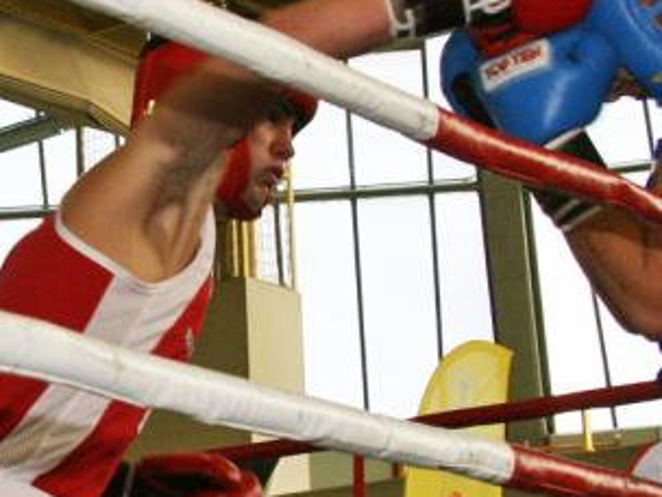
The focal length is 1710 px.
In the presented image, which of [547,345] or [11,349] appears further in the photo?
[547,345]

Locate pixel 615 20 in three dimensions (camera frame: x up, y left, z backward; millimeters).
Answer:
(230, -287, -1716)

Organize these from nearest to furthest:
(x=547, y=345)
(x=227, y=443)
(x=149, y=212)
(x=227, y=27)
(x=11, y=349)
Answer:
(x=11, y=349) → (x=227, y=27) → (x=149, y=212) → (x=227, y=443) → (x=547, y=345)

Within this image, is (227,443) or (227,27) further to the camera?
(227,443)

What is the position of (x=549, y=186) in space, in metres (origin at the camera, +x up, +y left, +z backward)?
(0.05, -0.17, -1.36)

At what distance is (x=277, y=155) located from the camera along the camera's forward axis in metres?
2.26

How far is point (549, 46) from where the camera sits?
1697 mm

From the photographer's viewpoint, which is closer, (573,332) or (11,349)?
(11,349)

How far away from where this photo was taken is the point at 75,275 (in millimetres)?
2083

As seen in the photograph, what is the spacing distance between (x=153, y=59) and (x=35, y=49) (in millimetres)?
7935

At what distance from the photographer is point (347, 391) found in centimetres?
1460

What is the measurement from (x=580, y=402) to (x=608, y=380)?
37.2 feet

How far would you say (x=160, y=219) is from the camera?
6.82ft

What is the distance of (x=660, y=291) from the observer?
171cm

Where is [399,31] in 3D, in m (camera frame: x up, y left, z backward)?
(0.19, -0.06, -1.49)

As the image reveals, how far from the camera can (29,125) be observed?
48.5ft

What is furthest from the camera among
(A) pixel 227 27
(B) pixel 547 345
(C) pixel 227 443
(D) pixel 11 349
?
(B) pixel 547 345

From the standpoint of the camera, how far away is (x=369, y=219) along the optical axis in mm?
14628

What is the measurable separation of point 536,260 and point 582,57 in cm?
1185

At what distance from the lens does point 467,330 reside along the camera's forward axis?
14044 millimetres

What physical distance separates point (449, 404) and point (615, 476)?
623 cm

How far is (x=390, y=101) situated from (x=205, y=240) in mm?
985

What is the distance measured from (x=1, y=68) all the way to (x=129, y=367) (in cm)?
862
